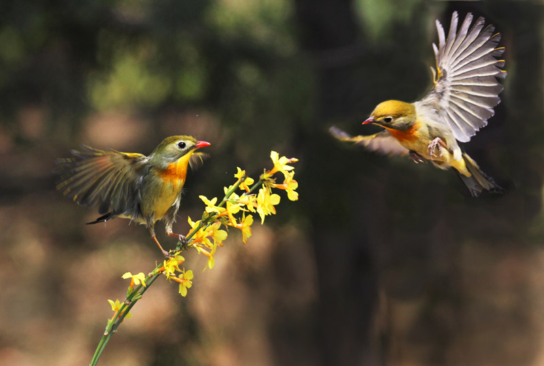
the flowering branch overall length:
16.0 cm.
